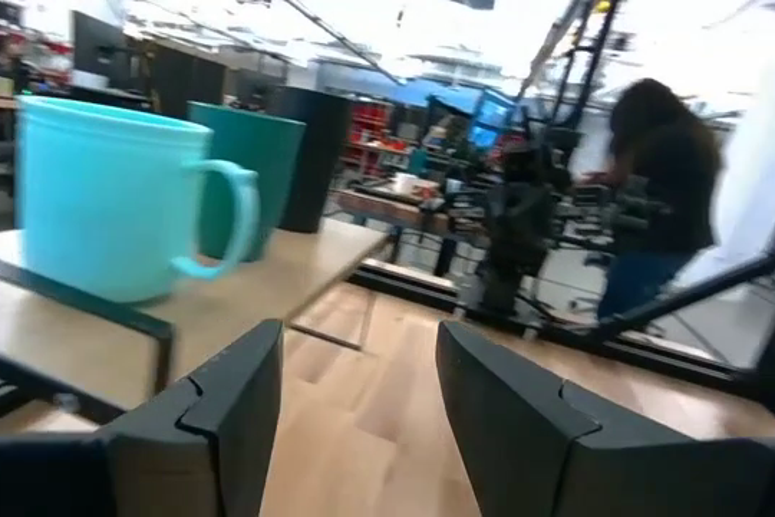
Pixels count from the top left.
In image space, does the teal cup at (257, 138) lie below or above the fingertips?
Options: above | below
above
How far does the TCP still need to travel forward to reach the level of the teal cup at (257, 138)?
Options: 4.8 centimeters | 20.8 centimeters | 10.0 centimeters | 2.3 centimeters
20.8 centimeters
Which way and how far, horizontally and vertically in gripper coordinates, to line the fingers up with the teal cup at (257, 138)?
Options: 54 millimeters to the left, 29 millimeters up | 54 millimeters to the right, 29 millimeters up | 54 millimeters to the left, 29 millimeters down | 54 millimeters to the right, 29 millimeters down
54 millimeters to the left, 29 millimeters up
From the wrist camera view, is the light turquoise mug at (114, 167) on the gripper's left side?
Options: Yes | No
Yes
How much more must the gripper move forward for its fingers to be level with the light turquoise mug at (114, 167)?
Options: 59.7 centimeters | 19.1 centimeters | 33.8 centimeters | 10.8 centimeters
10.8 centimeters
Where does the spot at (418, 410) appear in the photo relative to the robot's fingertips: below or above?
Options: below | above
below
